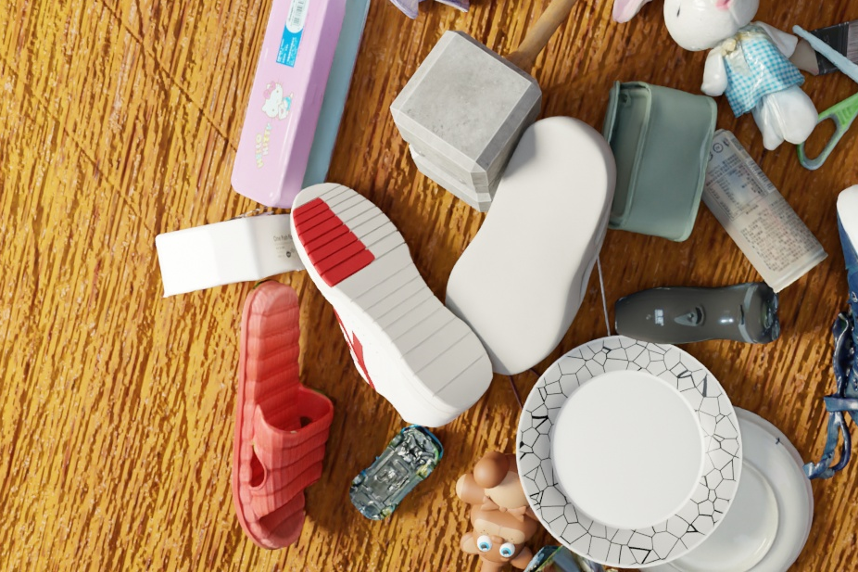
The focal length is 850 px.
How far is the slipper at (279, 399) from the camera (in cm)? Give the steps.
Opposite edges: (293, 287), (274, 549)
True span across the view ≈ 23.4 cm
Span in the image = sqrt((293 - 274)^2 + (549 - 287)^2) = 263 px
Depth = focal length * true span / span in the image = 850 * 23.4 / 263 = 75.6 cm
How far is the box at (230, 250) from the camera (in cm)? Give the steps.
Opposite edges: (159, 265), (293, 241)
True span across the view ≈ 12.0 cm
Span in the image = sqrt((293 - 159)^2 + (265 - 241)^2) = 136 px
Depth = focal length * true span / span in the image = 850 * 12.0 / 136 = 75.0 cm
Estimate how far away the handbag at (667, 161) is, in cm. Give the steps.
Opposite edges: (660, 86), (660, 237)
True span across the view ≈ 12.4 cm
Span in the image = 237 - 86 = 151 px
Depth = focal length * true span / span in the image = 850 * 12.4 / 151 = 69.8 cm
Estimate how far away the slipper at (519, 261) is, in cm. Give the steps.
Opposite edges: (600, 133), (486, 353)
True span across the view ≈ 20.4 cm
Span in the image = sqrt((600 - 486)^2 + (353 - 133)^2) = 248 px
Depth = focal length * true span / span in the image = 850 * 20.4 / 248 = 69.9 cm
